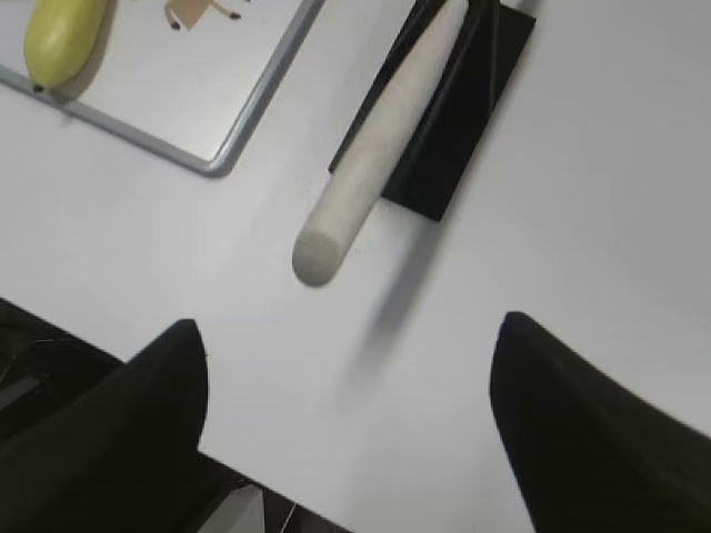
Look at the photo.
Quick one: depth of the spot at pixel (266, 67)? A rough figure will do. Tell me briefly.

The spot at pixel (266, 67) has a depth from the camera of 35cm.

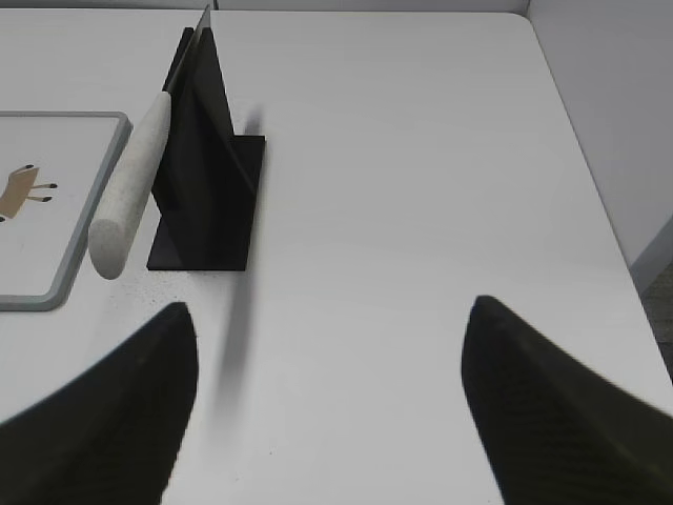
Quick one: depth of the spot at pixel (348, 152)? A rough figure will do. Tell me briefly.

The spot at pixel (348, 152) has a depth from the camera of 49cm.

